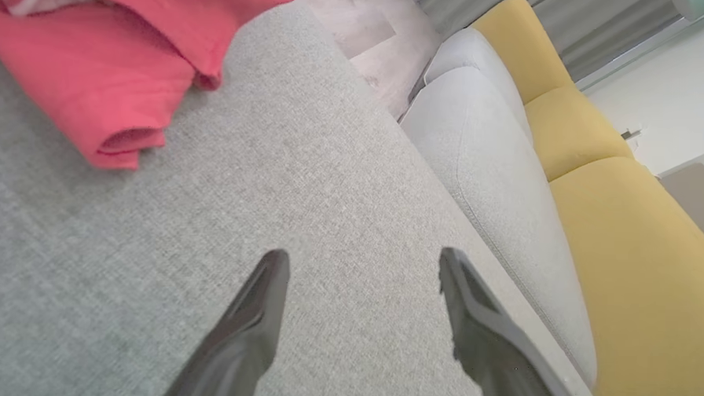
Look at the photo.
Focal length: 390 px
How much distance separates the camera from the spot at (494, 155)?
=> Approximately 2.6 feet
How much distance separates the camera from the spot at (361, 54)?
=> Approximately 5.2 feet
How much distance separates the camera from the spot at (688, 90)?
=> Approximately 6.7 feet
